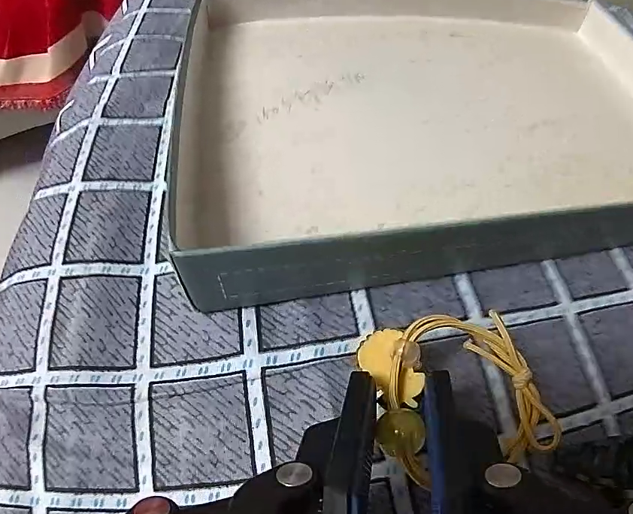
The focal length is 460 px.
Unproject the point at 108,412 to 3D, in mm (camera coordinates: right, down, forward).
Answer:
(-71, 50, 138)

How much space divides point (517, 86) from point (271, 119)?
0.474 feet

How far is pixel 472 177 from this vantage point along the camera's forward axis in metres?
0.19

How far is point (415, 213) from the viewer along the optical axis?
18.1cm

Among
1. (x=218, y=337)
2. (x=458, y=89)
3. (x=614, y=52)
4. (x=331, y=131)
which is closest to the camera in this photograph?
(x=218, y=337)

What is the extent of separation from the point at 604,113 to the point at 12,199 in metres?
1.12

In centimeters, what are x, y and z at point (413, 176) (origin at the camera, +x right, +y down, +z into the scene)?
(4.1, -3.5, 19.3)

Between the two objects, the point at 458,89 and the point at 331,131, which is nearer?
the point at 331,131

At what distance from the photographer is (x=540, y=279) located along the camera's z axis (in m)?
0.17

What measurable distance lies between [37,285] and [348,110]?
160 millimetres

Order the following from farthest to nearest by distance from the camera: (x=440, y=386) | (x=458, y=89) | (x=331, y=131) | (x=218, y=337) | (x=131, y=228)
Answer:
(x=458, y=89)
(x=331, y=131)
(x=131, y=228)
(x=218, y=337)
(x=440, y=386)

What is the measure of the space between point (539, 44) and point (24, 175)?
43.02 inches

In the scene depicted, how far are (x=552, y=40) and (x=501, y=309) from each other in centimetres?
24.4

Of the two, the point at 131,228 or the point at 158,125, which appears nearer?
the point at 131,228

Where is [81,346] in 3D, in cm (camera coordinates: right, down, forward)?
(-8.5, 3.1, 14.9)

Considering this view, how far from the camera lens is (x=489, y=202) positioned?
0.608ft

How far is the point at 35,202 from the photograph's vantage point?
184 millimetres

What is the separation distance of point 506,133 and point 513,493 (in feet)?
0.62

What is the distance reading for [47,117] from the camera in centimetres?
79.4

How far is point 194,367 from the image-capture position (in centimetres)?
14.9

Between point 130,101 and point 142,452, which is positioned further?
point 130,101

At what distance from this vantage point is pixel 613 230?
0.16m

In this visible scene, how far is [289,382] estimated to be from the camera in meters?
0.15
